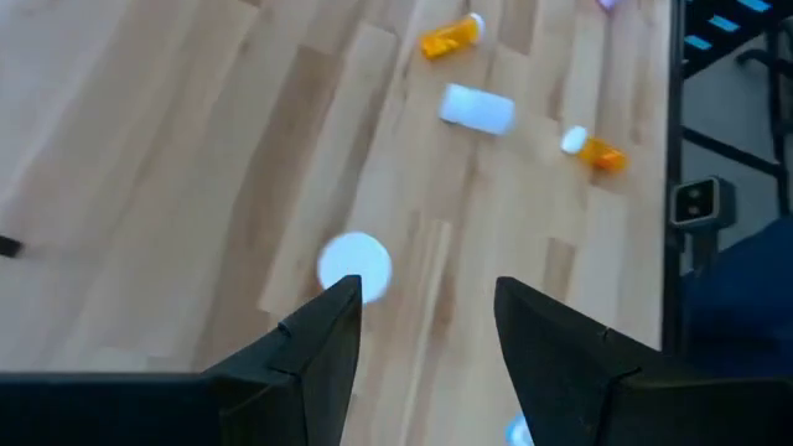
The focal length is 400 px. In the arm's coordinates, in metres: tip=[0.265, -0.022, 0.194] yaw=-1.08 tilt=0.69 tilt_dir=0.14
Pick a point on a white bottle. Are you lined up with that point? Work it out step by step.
White bottle: at (356, 263)
Going straight down, the gripper lands at: (339, 328)
Error right in the image ≈ 0.001 m
Error up in the image ≈ 0.037 m
Image right, in the arm's axes = (cos(yaw), sin(yaw)) = (cos(-1.08), sin(-1.08)) = (0.471, -0.882)
Image up, in the arm's axes = (-sin(yaw), cos(yaw)) = (0.882, 0.471)
Move = error right × image right + error up × image up = 0.001 × (0.471, -0.882) + 0.037 × (0.882, 0.471) = (0.033, 0.017) m
New position = tip + move = (0.265, -0.022) + (0.033, 0.017) = (0.298, -0.005) m
Distance to move = √(0.033² + 0.017²) = 0.037 m
Lined up (within 0.02 m)? 0.037 ≥ 0.02, so no
